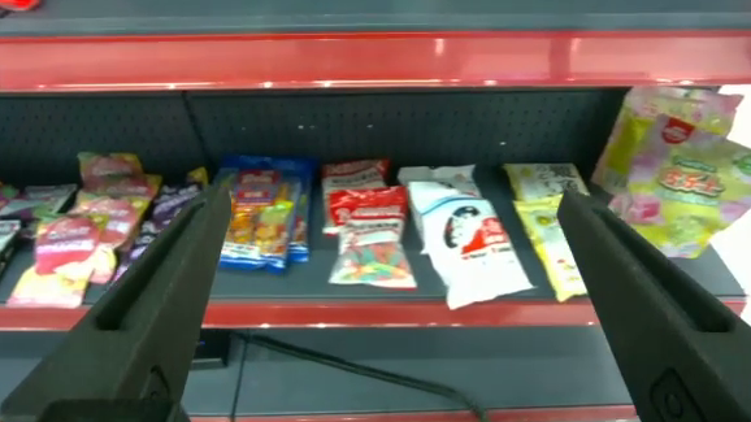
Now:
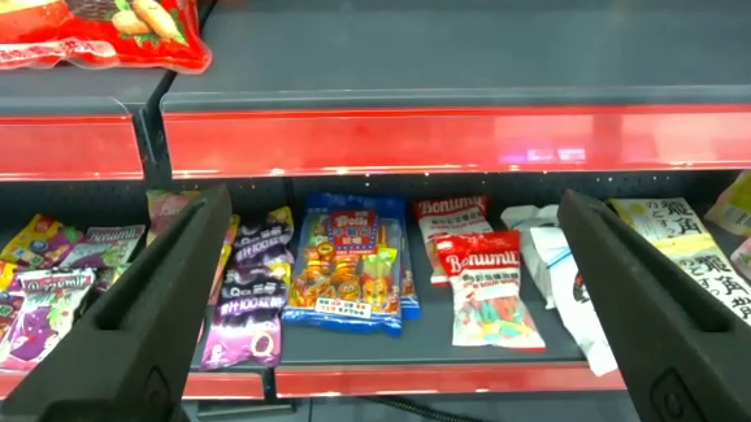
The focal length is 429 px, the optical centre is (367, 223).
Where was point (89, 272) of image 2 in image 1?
[16, 220]
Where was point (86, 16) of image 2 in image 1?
out of view
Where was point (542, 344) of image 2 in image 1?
[413, 285]
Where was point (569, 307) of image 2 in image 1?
[439, 251]
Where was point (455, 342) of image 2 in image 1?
[330, 280]
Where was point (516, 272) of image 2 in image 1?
[397, 222]
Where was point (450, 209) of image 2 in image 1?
[351, 170]
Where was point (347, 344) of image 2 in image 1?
[237, 282]
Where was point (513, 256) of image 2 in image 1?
[398, 209]
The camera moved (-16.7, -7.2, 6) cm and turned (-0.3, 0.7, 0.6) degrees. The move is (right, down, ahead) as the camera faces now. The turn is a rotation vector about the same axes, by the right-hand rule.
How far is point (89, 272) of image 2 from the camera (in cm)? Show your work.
In image 1: (16, 220)
Lens distortion: small
Without the rotation = (16, 220) rotated by (0.3, -0.7, -0.6) degrees = (7, 221)
Parallax in x = 7 - 89 = -82 px
Pixels from centre = 7 - 367 = -360 px
Depth = (focal length * move right - pixels from centre * move ahead) / parallax = (429 * (-16.7) - (-360) * 6) / (-82) = (-7164.3 - (-2160)) / (-82) = -5004.3 / (-82) = 61.0 cm
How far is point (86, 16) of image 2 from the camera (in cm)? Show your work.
In image 1: out of view, so can't triangulate
Depth: about 26.6 cm
